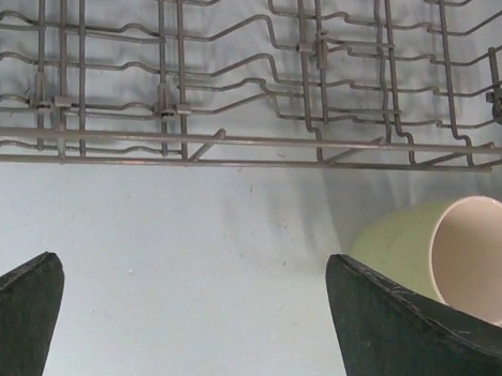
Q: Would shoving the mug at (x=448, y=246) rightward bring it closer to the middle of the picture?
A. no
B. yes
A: A
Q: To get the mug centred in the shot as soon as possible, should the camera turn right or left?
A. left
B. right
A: B
